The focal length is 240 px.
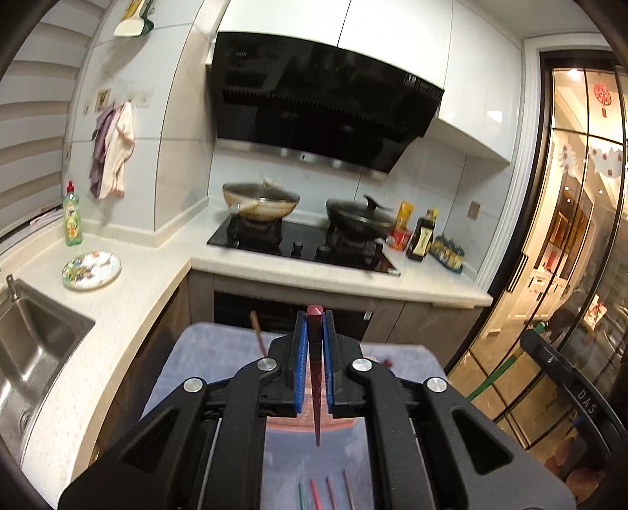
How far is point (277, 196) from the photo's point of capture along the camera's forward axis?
2.939 ft

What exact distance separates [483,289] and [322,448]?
1.095m

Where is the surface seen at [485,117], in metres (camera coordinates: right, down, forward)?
(0.772, -0.616, 0.753)

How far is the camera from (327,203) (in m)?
1.014

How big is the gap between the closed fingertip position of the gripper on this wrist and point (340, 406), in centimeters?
7.0

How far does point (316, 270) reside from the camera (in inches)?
32.11

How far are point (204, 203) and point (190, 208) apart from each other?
18.3cm

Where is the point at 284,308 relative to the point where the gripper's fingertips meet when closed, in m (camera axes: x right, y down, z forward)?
(-0.105, 0.154, 0.698)

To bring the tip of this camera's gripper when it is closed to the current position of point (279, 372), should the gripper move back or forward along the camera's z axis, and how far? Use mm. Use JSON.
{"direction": "back", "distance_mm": 55}

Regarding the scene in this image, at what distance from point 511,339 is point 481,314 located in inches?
76.20

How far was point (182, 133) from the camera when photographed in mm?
680

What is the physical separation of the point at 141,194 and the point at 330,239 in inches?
31.67

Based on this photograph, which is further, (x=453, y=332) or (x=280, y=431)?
(x=453, y=332)

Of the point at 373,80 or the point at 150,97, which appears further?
the point at 373,80

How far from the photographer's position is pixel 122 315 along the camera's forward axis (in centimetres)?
39.2

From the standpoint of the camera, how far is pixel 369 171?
117.4 cm

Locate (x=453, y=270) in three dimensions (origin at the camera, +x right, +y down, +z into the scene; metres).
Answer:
(0.744, 0.085, 1.142)

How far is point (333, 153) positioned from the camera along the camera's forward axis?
1.088 meters

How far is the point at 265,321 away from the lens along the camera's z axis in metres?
0.850

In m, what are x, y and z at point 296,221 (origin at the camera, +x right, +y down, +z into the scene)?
(-0.094, -0.171, 1.266)

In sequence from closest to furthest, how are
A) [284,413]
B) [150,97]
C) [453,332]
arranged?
1. [284,413]
2. [150,97]
3. [453,332]

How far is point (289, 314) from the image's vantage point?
844mm

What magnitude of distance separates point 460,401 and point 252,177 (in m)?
1.264

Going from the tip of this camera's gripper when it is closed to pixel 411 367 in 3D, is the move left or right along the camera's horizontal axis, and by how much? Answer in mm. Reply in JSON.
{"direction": "right", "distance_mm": 254}

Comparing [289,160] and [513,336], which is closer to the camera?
[289,160]

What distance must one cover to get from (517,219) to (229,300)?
1.320 meters

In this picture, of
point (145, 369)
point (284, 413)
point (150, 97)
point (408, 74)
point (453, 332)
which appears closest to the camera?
point (284, 413)
